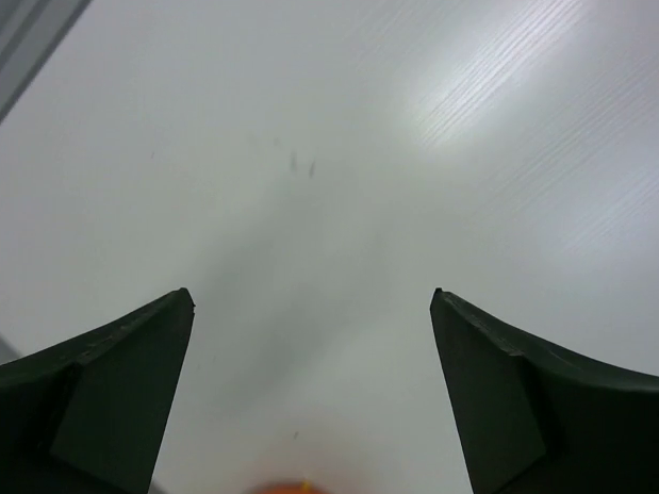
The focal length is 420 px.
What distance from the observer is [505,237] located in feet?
1.146

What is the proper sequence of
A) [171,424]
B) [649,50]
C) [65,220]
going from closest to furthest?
[649,50] < [65,220] < [171,424]

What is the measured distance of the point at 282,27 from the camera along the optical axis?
0.334 metres

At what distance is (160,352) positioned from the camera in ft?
0.402

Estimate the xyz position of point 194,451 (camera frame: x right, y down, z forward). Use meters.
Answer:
(-0.141, 0.213, 0.430)

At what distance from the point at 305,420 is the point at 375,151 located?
0.863ft

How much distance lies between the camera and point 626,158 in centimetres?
32.6

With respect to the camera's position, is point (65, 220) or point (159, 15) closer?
point (159, 15)

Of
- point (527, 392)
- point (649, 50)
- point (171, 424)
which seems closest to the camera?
point (527, 392)

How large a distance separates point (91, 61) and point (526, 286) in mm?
422

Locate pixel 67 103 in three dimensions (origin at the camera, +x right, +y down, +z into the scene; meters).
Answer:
(-0.232, -0.127, 0.366)

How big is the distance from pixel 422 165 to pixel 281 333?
7.75 inches

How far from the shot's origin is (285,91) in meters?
0.344

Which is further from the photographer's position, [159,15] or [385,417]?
[385,417]

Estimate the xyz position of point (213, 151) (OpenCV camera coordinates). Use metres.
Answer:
(-0.101, -0.083, 0.361)

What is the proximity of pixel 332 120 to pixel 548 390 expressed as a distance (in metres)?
0.304

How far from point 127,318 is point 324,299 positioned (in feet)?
0.890

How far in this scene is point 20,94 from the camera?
369 mm

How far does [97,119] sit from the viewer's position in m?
0.366

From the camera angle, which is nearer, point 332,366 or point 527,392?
point 527,392

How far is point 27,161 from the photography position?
382 mm

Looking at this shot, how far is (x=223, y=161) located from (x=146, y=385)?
276mm

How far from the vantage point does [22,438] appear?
68 millimetres
